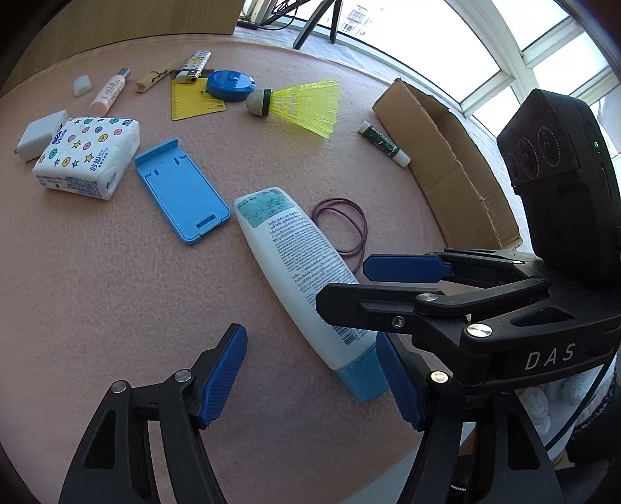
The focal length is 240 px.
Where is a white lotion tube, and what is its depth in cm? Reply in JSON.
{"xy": [299, 271], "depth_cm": 12.5}
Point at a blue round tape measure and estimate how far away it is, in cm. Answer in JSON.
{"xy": [230, 84], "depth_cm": 16.7}
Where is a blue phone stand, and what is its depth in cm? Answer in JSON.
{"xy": [180, 191], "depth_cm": 13.0}
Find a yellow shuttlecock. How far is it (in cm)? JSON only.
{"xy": [299, 104], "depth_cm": 16.9}
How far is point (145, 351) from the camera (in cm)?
9.8
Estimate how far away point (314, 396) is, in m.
0.129
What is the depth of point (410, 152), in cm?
25.1
